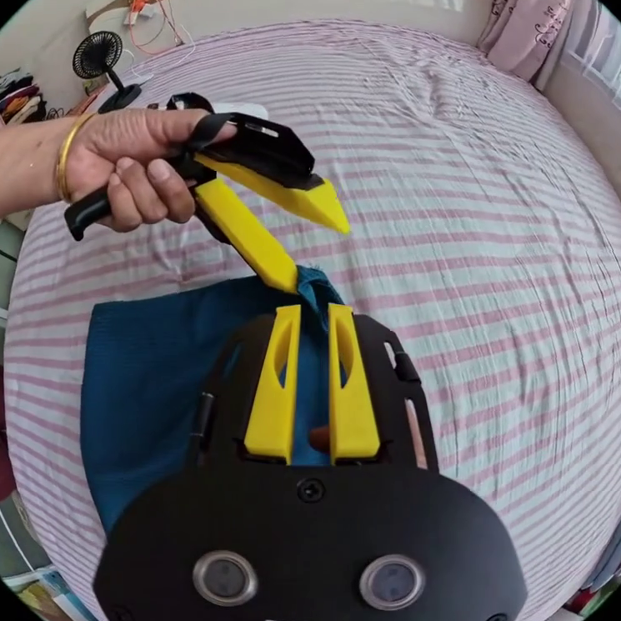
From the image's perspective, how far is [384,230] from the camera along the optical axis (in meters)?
0.29

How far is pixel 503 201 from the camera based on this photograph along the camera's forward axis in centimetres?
29.8

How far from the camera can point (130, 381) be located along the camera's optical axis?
229mm

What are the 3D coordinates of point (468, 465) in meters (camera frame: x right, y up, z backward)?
(0.185, -0.181, -0.199)

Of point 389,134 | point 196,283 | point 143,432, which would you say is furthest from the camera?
point 389,134

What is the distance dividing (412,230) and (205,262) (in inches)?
11.04

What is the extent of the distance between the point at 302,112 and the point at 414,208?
0.30 metres

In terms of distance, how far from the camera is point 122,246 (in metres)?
0.31

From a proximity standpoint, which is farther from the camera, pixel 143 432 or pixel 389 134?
pixel 389 134

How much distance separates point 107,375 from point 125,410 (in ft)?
0.18

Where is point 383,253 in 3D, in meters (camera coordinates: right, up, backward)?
(0.091, 0.071, -0.279)

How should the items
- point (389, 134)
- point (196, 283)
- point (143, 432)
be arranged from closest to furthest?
point (143, 432) < point (196, 283) < point (389, 134)

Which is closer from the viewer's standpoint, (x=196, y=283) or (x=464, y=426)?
(x=464, y=426)

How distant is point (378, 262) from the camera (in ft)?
0.91

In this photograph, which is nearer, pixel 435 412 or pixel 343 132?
pixel 435 412

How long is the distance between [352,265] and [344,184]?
0.441ft

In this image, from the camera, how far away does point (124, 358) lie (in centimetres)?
23.6

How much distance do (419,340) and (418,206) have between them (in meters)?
0.19

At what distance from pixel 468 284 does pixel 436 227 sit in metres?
0.09

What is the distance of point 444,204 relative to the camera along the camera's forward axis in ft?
0.98

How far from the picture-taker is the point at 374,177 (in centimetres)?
31.5

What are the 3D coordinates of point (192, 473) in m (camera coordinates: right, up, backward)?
(-0.030, -0.041, -0.046)

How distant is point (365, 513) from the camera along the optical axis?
4.0 centimetres
